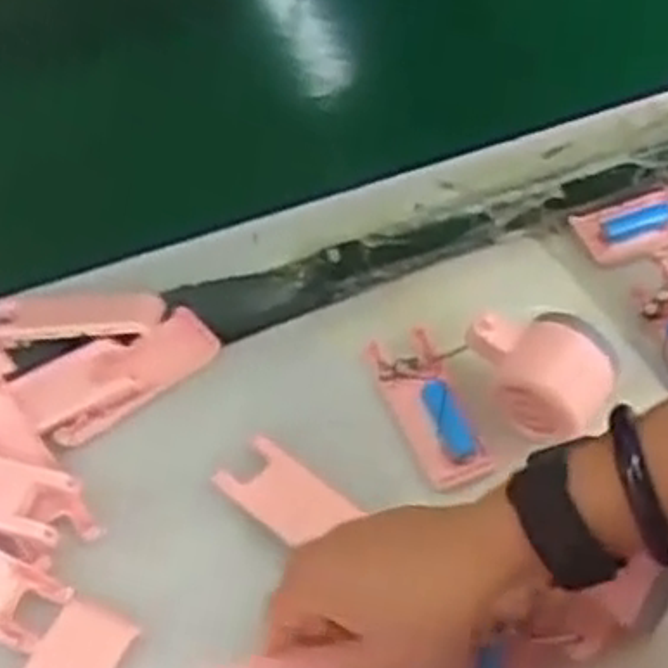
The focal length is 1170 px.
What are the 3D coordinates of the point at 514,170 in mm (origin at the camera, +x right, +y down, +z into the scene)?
(122, -110, 784)

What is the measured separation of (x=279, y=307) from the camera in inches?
27.94

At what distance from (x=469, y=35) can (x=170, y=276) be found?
0.61m

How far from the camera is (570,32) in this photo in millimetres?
1302

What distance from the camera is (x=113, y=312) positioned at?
2.301 feet

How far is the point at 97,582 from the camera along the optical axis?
0.61 meters

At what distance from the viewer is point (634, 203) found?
0.76 m

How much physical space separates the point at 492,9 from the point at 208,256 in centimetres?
58.1

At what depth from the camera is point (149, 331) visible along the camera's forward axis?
0.69 m

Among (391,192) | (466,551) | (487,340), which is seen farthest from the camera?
(391,192)

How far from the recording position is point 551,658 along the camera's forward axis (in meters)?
0.56

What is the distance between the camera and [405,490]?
63.5cm

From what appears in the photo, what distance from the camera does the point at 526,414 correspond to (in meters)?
0.63

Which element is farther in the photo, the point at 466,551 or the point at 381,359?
the point at 381,359

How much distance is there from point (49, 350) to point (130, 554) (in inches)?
5.45

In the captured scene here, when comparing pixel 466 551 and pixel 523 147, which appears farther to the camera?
pixel 523 147

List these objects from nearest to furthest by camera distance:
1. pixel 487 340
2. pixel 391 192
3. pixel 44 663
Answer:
pixel 44 663 < pixel 487 340 < pixel 391 192

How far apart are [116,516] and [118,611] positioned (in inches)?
2.11

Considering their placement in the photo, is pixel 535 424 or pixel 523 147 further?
pixel 523 147

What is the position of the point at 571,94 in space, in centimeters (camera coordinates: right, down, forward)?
(28.6, -28.8, 139.4)

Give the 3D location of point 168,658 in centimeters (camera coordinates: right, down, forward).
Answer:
(-8.1, 16.1, 58.6)

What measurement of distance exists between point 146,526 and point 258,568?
6.7cm

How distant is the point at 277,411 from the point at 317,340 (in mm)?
51
